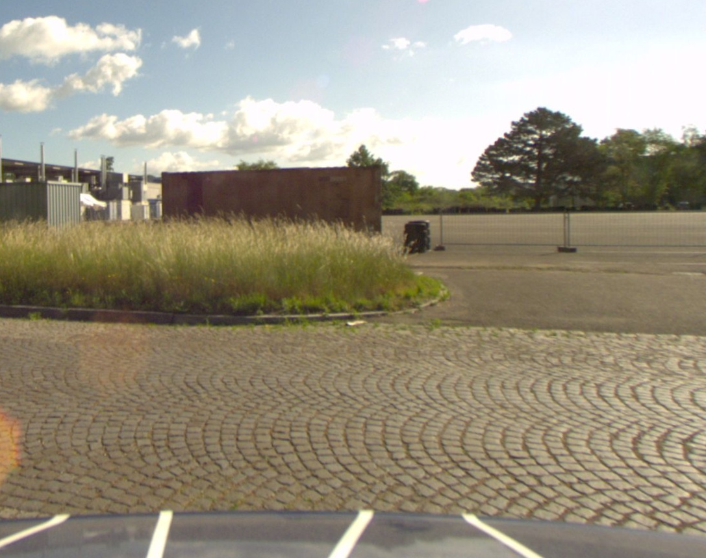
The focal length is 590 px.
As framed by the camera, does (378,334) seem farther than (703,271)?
No

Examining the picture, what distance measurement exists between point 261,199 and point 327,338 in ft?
28.1

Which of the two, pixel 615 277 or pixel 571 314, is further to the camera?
pixel 615 277

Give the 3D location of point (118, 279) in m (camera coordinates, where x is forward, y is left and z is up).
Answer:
(9.50, 3.99, -0.06)

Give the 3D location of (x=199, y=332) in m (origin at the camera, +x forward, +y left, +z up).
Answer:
(8.58, 2.29, -0.81)

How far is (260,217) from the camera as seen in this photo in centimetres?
1629

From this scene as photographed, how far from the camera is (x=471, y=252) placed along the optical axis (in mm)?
21376

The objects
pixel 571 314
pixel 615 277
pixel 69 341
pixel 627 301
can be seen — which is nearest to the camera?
pixel 69 341

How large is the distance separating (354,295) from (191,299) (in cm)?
261

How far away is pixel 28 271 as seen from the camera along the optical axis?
972 centimetres

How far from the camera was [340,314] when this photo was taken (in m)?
9.29

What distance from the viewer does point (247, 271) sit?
9.66 metres

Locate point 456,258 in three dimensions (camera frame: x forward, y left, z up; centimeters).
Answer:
(1922, -267, 68)

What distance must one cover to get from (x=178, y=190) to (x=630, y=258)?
12.6 m

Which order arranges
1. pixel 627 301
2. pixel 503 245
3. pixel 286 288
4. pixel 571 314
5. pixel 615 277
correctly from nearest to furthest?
pixel 286 288
pixel 571 314
pixel 627 301
pixel 615 277
pixel 503 245

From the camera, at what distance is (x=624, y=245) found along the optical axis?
966 inches

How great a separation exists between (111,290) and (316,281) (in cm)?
341

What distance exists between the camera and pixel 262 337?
27.7 ft

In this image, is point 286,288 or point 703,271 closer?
point 286,288

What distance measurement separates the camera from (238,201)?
16.3 m

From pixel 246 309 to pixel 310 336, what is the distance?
3.46ft

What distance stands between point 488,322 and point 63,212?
45.3 feet

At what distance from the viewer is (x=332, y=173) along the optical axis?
52.8 ft
